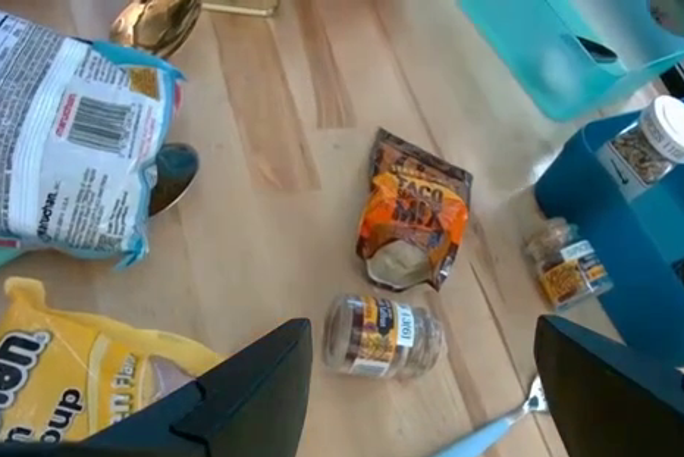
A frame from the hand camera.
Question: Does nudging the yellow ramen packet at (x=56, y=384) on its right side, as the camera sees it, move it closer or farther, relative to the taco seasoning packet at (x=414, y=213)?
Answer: farther

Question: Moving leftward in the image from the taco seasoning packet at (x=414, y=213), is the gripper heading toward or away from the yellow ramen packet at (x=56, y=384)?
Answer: toward

